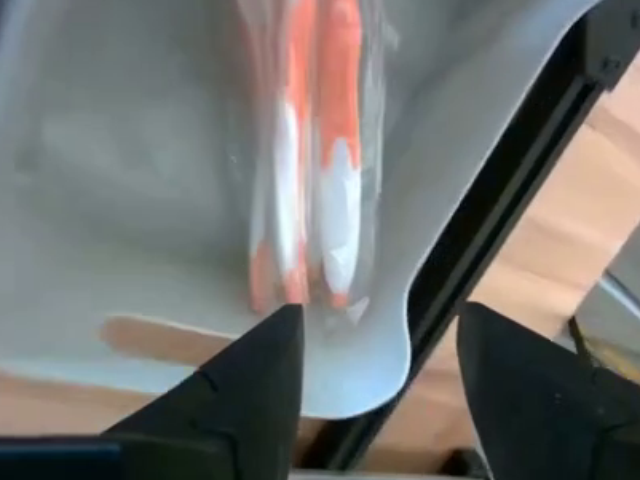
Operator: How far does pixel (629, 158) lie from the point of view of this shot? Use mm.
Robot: 282 mm
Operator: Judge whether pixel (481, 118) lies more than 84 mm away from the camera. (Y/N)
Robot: Y
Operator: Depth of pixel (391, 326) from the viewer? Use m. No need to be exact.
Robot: 0.19 m
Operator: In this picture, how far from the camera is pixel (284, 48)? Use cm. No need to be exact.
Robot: 14 cm
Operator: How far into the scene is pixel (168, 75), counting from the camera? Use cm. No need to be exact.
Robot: 19 cm
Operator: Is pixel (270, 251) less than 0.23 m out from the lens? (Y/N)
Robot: Y
